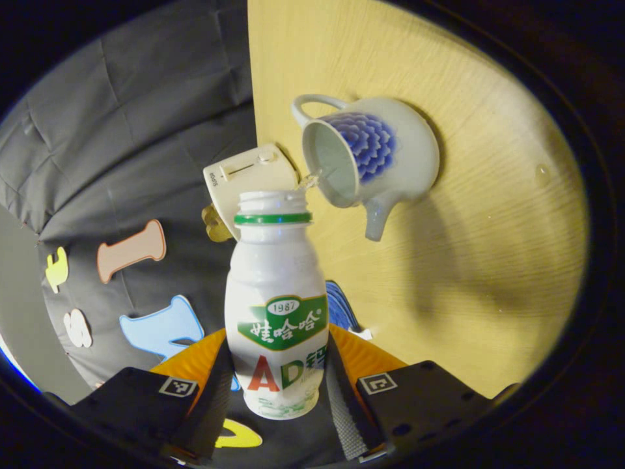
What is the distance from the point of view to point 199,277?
482 mm

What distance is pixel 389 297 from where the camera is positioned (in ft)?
0.835

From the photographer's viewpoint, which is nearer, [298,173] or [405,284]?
[405,284]

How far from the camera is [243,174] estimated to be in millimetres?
332

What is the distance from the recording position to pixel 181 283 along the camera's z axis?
46.7 centimetres

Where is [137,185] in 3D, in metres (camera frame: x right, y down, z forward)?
(-0.506, -0.173, 0.439)

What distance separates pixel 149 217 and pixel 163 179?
0.149m

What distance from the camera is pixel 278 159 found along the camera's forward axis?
1.163ft

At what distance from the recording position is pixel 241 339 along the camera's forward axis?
0.087m

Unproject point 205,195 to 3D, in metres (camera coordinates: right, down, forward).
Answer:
(-0.306, -0.132, 0.537)

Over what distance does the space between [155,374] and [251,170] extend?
351mm

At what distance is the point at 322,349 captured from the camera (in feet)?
0.332

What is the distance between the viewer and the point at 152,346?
1.268 ft

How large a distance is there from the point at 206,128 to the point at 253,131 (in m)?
0.137

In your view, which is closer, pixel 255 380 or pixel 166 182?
pixel 255 380

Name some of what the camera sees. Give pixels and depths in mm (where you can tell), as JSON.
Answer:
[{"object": "water bottle", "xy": [277, 306]}, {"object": "toaster", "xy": [247, 179], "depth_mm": 332}, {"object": "teapot", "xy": [371, 156]}, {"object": "droplet", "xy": [541, 172]}, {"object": "wooden counter", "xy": [475, 260]}]

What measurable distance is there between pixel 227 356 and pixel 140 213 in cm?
64.0

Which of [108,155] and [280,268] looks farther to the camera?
[108,155]
